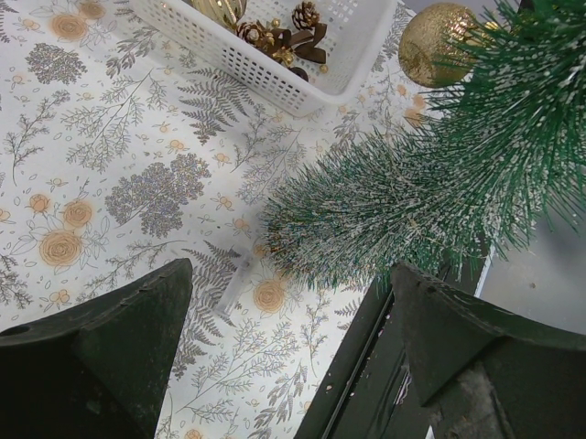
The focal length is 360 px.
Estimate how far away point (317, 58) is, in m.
0.555
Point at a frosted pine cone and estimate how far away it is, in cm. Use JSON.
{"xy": [306, 17], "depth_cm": 54.5}
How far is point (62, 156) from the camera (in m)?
0.406
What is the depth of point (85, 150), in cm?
41.7
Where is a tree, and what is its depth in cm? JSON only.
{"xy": [485, 168], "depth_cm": 18.2}
